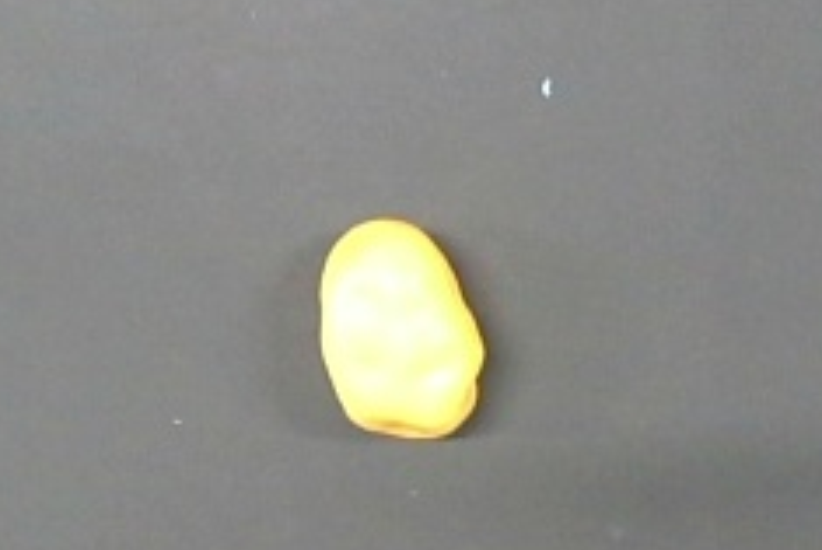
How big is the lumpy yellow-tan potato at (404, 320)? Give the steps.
Actual size ≈ 9.0 cm
Endpoints: (404, 222), (404, 436)
Size in the image = 436 - 222 = 214 px
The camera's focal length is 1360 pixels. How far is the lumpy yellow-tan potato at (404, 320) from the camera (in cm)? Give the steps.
Depth = focal length * actual size / size in the image = 1360 * 9.0 / 214 = 57.2 cm
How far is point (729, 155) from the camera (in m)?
0.59
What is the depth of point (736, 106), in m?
0.58
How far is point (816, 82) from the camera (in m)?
0.58
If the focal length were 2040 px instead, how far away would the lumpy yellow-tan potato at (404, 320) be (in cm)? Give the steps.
Depth = focal length * actual size / size in the image = 2040 * 9.0 / 214 = 85.8 cm
